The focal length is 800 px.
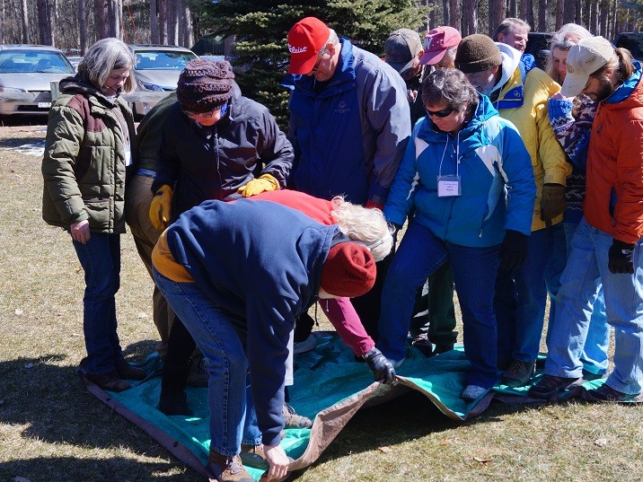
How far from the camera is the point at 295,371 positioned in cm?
458

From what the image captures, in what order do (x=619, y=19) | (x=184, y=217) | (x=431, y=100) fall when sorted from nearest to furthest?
(x=184, y=217), (x=431, y=100), (x=619, y=19)

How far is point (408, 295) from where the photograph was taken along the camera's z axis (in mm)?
4071

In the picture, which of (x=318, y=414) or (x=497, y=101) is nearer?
(x=318, y=414)

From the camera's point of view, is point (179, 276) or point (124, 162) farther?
point (124, 162)

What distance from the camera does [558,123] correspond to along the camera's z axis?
4129 mm

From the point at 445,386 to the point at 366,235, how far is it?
5.11ft

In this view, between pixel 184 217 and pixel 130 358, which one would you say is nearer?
pixel 184 217

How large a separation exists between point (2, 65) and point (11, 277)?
11.9 meters

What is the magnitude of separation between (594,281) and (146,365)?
2543 mm

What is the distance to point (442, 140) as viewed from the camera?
400cm

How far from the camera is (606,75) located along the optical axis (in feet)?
12.1

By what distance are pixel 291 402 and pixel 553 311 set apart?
150cm

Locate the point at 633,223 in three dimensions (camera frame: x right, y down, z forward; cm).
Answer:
(147, -8, 377)

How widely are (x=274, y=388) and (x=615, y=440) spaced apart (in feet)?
5.78

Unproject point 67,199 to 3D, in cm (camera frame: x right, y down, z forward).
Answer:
(-126, -21, 401)

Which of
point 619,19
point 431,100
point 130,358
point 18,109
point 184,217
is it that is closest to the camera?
point 184,217

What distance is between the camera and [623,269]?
12.5 feet

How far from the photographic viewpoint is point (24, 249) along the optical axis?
7.32m

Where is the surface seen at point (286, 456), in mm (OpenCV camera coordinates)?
(-143, 892, 3331)

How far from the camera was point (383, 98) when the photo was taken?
416cm

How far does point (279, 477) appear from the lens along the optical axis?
3253 millimetres

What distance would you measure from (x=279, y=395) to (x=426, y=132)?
168 centimetres
